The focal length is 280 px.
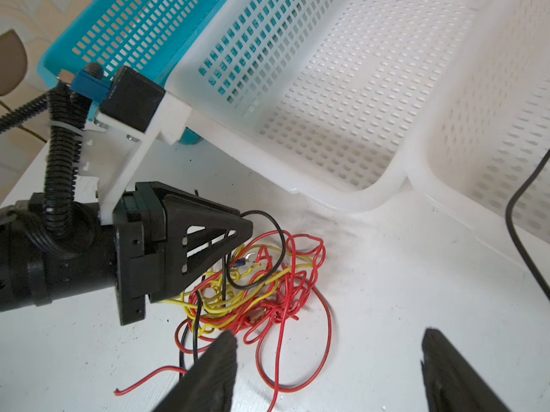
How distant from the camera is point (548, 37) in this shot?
0.22 m

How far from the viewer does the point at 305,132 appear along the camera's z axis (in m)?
0.33

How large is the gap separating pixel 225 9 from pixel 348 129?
180mm

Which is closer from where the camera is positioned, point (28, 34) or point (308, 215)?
point (308, 215)

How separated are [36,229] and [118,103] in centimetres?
7.9

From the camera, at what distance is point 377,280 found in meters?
0.25

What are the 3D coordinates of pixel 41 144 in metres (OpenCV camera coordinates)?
(-0.446, -0.118, 0.649)

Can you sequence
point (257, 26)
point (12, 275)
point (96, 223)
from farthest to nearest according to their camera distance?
1. point (257, 26)
2. point (96, 223)
3. point (12, 275)

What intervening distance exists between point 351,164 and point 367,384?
0.623ft

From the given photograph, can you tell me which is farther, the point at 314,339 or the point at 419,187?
the point at 314,339

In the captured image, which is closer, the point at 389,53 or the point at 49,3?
the point at 389,53

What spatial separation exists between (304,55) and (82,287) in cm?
32.9

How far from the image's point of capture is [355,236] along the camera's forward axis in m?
0.27

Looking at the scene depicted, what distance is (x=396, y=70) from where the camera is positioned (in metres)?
0.30

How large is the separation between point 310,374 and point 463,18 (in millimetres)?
393

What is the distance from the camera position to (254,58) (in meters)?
0.34

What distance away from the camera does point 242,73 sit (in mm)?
340

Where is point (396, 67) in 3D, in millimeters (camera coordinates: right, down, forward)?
(146, -155, 305)

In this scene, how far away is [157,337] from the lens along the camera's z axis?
0.34 meters

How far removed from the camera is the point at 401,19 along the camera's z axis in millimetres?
323

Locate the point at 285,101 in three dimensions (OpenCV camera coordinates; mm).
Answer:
(16, -129, 363)

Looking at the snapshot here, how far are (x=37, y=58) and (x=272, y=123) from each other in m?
0.51

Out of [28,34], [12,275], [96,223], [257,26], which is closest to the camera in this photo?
[12,275]
